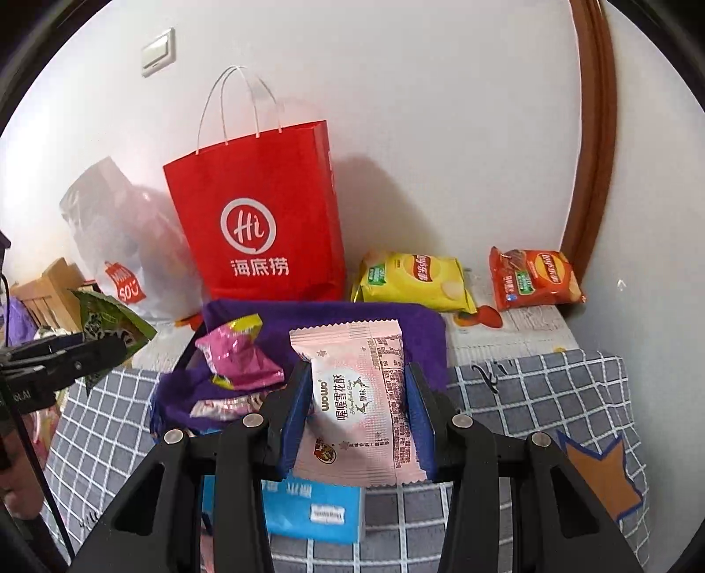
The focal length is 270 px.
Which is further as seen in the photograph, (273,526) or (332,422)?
(273,526)

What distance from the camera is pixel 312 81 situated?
0.315 meters

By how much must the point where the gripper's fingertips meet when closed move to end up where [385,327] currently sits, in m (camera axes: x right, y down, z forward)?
(0.012, -0.023, 0.001)

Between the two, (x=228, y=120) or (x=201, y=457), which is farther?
(x=228, y=120)

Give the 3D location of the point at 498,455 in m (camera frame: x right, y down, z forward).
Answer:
(0.042, 0.046, 0.063)

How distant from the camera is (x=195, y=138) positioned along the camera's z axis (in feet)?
1.186

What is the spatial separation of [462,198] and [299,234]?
287 mm

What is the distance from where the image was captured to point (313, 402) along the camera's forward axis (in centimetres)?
10.0

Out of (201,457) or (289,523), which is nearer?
(201,457)

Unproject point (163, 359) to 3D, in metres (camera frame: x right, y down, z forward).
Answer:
(-0.318, 0.097, 0.354)

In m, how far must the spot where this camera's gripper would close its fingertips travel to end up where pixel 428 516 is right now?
0.189

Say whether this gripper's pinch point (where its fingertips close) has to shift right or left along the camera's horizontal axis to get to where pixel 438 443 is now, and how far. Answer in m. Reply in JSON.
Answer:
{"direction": "right", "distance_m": 0.023}

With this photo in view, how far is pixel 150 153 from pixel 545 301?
0.799 metres

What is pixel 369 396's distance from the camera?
0.099m

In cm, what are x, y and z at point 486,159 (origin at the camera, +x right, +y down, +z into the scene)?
(21.7, -23.6, 37.7)

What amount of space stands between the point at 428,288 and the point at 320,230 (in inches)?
7.12

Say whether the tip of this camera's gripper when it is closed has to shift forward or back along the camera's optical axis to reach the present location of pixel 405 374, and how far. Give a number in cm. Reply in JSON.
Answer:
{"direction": "back", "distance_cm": 2.2}

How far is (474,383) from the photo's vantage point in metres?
0.296

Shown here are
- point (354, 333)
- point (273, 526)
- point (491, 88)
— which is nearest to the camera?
point (354, 333)

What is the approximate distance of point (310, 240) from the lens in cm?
34.0

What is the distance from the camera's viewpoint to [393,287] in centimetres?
39.7

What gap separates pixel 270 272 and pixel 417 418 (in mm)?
336

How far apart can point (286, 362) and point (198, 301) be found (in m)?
0.224

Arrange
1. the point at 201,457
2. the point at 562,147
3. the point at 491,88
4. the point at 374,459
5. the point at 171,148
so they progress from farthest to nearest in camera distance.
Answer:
the point at 171,148 → the point at 562,147 → the point at 491,88 → the point at 374,459 → the point at 201,457

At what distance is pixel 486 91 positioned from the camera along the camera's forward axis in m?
0.302

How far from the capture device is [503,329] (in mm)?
370

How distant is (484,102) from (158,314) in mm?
669
